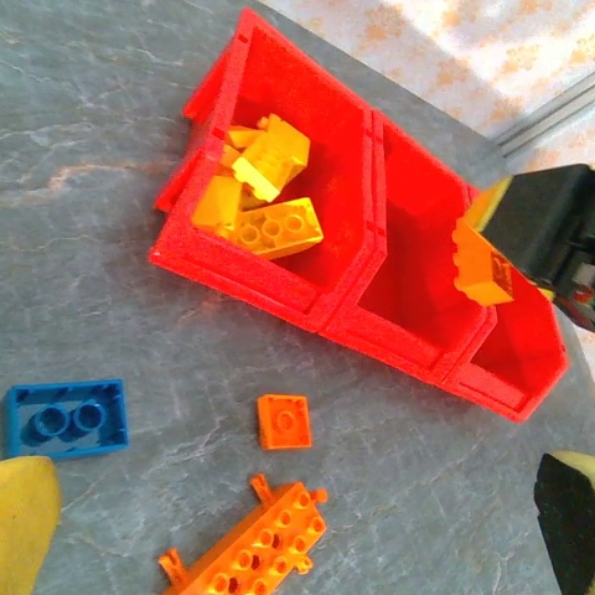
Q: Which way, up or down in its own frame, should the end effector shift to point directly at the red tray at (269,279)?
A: down
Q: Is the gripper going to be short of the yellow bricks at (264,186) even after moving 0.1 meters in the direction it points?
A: yes
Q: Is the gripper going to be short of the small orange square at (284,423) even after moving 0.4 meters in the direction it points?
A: no
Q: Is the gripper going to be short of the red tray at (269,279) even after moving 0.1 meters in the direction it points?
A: yes
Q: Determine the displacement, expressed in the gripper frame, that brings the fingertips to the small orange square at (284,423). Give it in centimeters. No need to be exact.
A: left by 1 centimeter, then down by 13 centimeters, then forward by 17 centimeters
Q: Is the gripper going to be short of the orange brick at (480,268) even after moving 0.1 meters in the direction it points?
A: yes
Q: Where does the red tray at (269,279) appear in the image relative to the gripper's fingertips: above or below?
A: above
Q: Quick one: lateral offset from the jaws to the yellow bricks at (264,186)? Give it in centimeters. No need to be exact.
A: left by 2 centimeters
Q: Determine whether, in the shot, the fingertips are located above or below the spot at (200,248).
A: below
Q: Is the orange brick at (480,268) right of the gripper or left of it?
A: right
